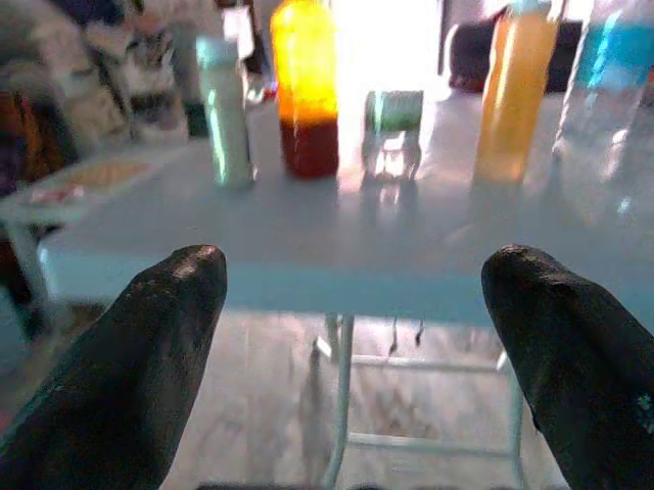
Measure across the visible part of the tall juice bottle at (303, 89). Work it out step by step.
Physical size ≈ 5.3 cm
Edge pixels: (278, 90), (335, 88)
Apparent size = √((335 − 278)² + (90 − 88)²) = 57 px
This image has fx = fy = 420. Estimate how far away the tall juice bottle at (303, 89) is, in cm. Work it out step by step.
Distance = focal length × physical size ÷ apparent size = 420 × 5.3 ÷ 57 = 39.1 cm
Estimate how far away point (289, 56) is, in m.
0.362
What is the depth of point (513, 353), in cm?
8.7
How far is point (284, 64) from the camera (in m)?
0.368
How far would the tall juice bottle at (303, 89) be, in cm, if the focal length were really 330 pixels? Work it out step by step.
Distance = focal length × physical size ÷ apparent size = 330 × 5.3 ÷ 57 = 30.7 cm
